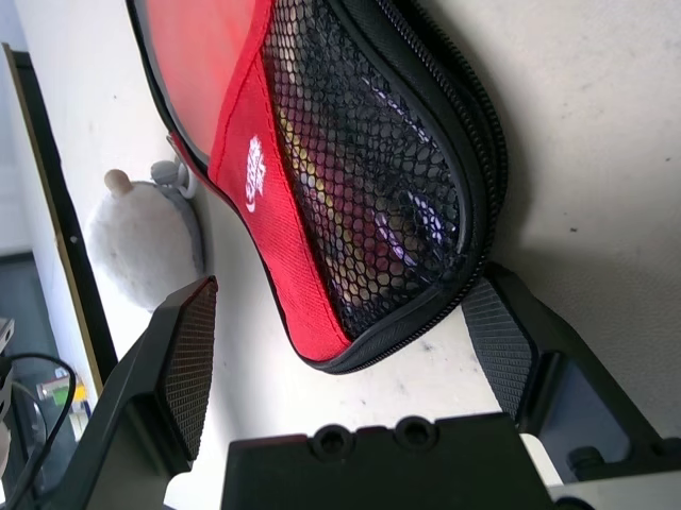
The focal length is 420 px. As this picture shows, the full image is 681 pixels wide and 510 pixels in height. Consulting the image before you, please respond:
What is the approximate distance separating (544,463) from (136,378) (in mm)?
116

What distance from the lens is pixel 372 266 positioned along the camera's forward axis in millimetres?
130

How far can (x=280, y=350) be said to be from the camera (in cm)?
24.1

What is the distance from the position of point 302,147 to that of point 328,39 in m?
0.04

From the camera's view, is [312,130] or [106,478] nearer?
[106,478]

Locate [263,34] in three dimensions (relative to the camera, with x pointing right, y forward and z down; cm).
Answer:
(-2.6, 15.2, -8.0)

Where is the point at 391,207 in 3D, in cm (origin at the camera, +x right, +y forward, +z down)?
(1.6, 12.1, -1.3)

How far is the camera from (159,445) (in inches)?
3.41

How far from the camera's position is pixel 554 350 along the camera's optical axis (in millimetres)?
82

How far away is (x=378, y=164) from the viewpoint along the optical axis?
12.2 centimetres

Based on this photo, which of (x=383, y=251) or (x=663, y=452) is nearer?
(x=663, y=452)

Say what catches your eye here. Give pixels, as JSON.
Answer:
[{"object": "fluffy ball", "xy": [150, 239]}]

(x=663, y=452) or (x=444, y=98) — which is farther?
(x=444, y=98)

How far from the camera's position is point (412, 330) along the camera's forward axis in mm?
126

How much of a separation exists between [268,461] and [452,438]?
0.03m

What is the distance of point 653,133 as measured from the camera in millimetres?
92

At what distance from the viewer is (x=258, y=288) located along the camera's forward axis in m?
0.25

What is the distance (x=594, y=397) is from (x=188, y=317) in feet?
0.29
